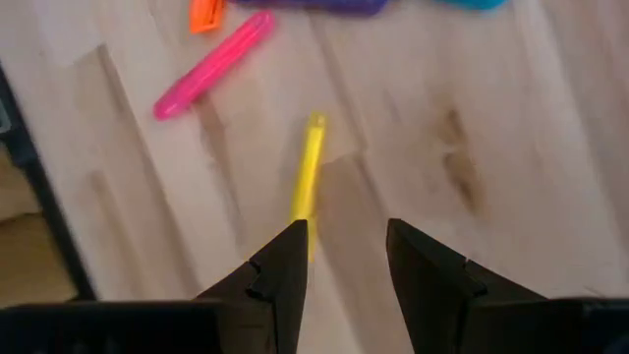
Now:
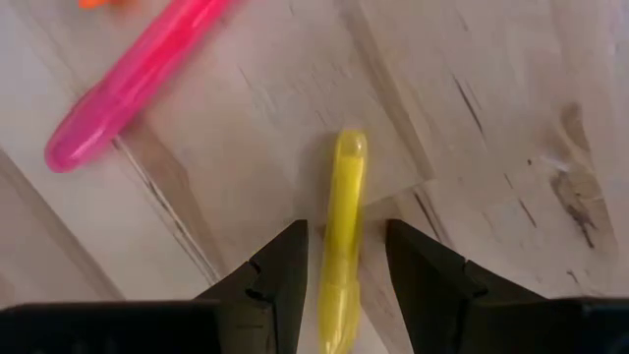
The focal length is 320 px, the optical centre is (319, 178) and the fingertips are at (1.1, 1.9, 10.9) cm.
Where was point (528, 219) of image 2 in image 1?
[429, 186]
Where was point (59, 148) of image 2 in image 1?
[160, 106]
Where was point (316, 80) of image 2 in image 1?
[303, 83]
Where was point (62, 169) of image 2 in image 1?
[159, 119]
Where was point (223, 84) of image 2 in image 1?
[253, 79]
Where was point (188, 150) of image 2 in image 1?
[228, 120]
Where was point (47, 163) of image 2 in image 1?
[152, 114]
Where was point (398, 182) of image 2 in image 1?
[346, 149]
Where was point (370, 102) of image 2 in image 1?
[331, 98]
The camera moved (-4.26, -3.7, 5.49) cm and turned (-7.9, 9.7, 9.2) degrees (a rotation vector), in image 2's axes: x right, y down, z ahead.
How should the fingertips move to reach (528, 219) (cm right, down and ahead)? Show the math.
In image 1: (429, 186)
Lens distortion: small
Without the rotation = (429, 186) rotated by (7.9, -9.7, -9.2) degrees = (368, 129)
Shift in x = 368 - 528 = -160 px
Pixels from centre = 368 - 319 = 49 px
Depth = (focal length × move right - pixels from centre × move ahead) / shift = (320 × (-4.26) - 49 × 5.49) / (-160) = (-1363.2 - 269.01) / (-160) = -1632.21 / (-160) = 10.2 cm
Right of the camera = (x - centre x) × depth / focal length = (528 - 319) × 10.2 / 320 = 6.7 cm
Down from the camera = (y - centre y) × depth / focal length = (219 - 178) × 10.2 / 320 = 1.3 cm
Offset = (right, down, depth) - fingertips = (6.7, 1.3, 10.2) - (1.1, 1.9, 10.9) = (5.6, -0.6, -0.7) cm
Is that point where the fingertips would close? no
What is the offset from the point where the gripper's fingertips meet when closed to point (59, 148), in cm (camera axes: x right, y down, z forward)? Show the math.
In image 1: (160, 106)
Lens distortion: small
Without the rotation = (160, 106) rotated by (7.9, -9.7, -9.2) degrees = (62, 83)
Shift in y = 83 - 148 = -65 px
Pixels from centre = 83 - 178 = -95 px
Depth = (focal length × move down - pixels from centre × move ahead) / shift = (320 × (-3.7) - (-95) × 5.49) / (-65) = (-1184 - (-521.55)) / (-65) = -662.45 / (-65) = 10.2 cm
Right of the camera = (x - centre x) × depth / focal length = (59 - 319) × 10.2 / 320 = -8.3 cm
Down from the camera = (y - centre y) × depth / focal length = (148 - 178) × 10.2 / 320 = -1.0 cm
Offset = (right, down, depth) - fingertips = (-8.3, -1.0, 10.2) - (1.1, 1.9, 10.9) = (-9.4, -2.9, -0.7) cm
Is that point where the fingertips would close? no
